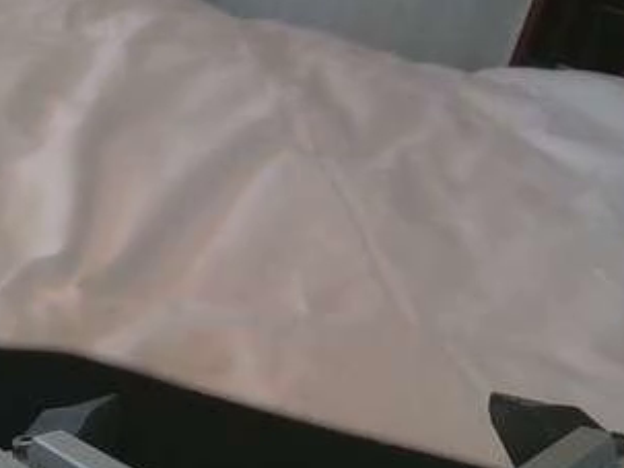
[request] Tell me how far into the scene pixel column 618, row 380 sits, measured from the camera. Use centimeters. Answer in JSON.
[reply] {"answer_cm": 42.1}
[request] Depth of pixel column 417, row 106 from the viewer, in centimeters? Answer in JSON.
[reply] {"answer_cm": 100.9}
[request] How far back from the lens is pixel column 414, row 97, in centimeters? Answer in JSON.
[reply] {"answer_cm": 105.3}
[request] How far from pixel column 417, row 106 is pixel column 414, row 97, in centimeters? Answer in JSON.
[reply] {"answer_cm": 4.8}
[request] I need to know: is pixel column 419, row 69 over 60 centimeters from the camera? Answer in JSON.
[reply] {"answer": true}
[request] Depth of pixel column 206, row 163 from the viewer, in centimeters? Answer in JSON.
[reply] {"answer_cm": 54.3}
